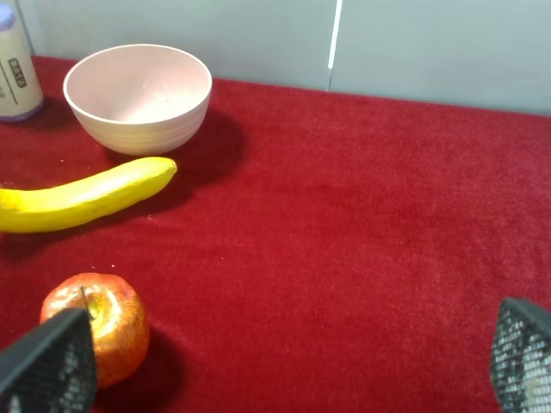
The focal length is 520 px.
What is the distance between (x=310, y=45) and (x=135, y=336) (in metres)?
0.441

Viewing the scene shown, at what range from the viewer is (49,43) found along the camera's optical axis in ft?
2.311

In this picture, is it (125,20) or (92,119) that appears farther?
(125,20)

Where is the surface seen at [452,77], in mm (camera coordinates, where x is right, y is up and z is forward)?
(222, 166, 672)

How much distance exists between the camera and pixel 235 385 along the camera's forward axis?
398 mm

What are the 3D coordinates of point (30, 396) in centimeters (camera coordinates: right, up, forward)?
(-4.0, -3.1, 8.7)

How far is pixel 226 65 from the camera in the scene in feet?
2.297

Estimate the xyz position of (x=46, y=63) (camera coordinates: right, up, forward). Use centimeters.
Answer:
(-29.8, 18.7, 68.5)

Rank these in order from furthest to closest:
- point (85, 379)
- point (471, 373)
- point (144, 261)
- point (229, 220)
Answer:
point (229, 220)
point (144, 261)
point (471, 373)
point (85, 379)

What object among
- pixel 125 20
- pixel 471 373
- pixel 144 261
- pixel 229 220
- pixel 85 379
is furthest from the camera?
pixel 125 20

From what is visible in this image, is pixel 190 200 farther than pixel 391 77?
No

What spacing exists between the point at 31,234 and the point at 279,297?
23.5cm

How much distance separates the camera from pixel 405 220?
52.7cm

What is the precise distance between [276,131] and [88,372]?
526 mm

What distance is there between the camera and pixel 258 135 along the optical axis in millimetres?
608

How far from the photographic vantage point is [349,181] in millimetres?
562

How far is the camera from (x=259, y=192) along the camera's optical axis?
1.778 feet

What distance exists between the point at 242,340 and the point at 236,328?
0.012 metres

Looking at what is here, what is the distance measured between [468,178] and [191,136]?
1.000 ft

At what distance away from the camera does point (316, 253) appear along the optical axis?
491mm

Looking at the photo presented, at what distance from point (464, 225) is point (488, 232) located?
0.023m

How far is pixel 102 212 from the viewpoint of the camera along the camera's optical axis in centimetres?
49.9

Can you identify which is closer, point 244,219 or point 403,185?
point 244,219
